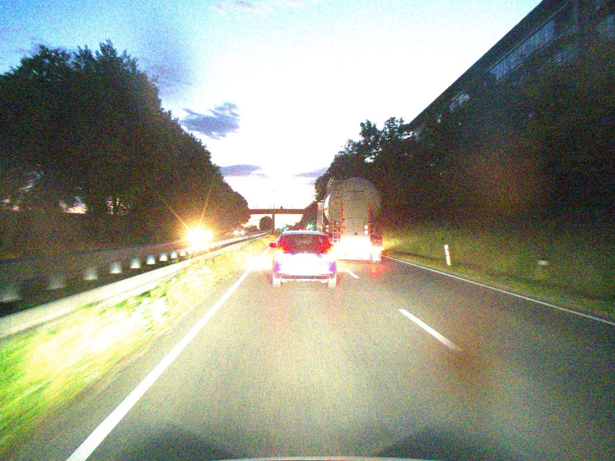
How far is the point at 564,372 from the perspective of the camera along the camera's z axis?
22.9ft

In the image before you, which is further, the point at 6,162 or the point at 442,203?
the point at 442,203

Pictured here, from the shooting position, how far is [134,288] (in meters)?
9.89

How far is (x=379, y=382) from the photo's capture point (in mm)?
6333

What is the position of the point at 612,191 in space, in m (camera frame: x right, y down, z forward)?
(15.18, -1.85, 30.97)

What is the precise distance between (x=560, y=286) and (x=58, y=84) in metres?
42.5

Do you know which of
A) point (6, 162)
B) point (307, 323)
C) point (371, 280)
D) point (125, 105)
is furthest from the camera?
point (125, 105)

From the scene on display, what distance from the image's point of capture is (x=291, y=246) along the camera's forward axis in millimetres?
15051

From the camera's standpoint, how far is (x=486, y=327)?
9949 mm

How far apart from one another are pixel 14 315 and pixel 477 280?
1598cm

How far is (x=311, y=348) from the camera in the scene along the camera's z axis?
7990 mm

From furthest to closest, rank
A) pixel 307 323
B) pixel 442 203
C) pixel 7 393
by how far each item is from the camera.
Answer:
pixel 442 203
pixel 307 323
pixel 7 393

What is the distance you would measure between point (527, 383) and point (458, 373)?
72cm

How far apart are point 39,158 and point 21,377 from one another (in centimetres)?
3987

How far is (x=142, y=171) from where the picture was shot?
182 feet

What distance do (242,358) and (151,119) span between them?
54793mm

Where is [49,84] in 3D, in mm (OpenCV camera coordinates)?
(-17699, -9541, 42262)

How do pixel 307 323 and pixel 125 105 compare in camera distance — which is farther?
pixel 125 105

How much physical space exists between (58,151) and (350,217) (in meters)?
22.7

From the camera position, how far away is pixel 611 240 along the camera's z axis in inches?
852

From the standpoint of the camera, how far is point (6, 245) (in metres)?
35.0

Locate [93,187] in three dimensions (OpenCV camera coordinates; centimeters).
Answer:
(-1606, -306, 4654)

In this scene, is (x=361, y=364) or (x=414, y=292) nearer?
(x=361, y=364)
